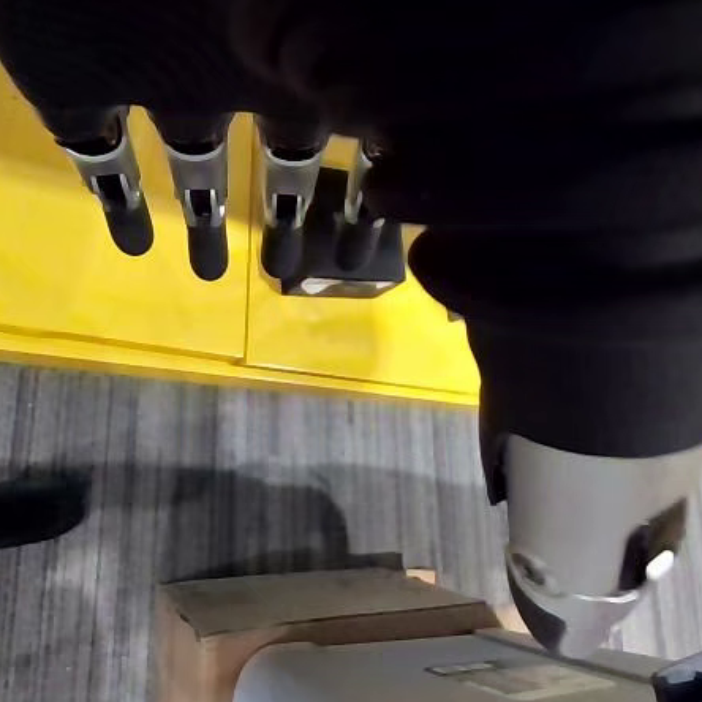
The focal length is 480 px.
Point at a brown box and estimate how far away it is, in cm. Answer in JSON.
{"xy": [215, 622], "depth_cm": 40.1}
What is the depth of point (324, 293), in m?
0.405
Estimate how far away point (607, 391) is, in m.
0.080
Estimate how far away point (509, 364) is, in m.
0.086
